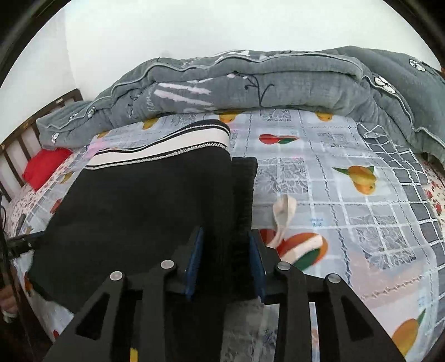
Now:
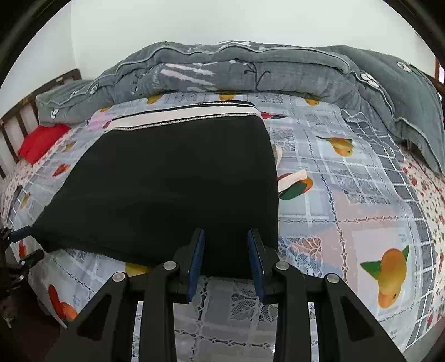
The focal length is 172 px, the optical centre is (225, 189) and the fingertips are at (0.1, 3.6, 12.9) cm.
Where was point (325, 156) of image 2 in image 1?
[344, 197]
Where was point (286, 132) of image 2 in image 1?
[297, 165]
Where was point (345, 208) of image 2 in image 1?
[364, 280]
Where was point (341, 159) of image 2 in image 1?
[362, 199]
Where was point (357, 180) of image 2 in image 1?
[380, 229]
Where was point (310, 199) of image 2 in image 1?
[322, 270]
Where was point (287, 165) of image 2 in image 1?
[297, 220]
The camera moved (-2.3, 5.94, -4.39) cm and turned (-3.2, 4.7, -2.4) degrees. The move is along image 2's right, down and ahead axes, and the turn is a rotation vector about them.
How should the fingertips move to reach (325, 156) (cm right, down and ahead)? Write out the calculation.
Same point in image 1: (344, 197)
Lens distortion: too large to triangulate
Depth ≈ 23.7 cm
Right of the camera ≈ 15.8 cm
Down from the camera ≈ -5.2 cm
From the fingertips = (right, down, depth) - fingertips = (15.8, -5.2, 23.7) - (0.1, 3.6, 12.9) = (15.7, -8.8, 10.8) cm
Would the fingertips close on that exact spot? no
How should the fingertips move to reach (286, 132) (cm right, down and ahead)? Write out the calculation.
Same point in image 1: (297, 165)
Lens distortion: too large to triangulate
Depth ≈ 29.9 cm
Right of the camera ≈ 11.5 cm
Down from the camera ≈ -10.7 cm
From the fingertips = (right, down, depth) - fingertips = (11.5, -10.7, 29.9) - (0.1, 3.6, 12.9) = (11.4, -14.3, 17.0) cm
Would the fingertips close on that exact spot? no
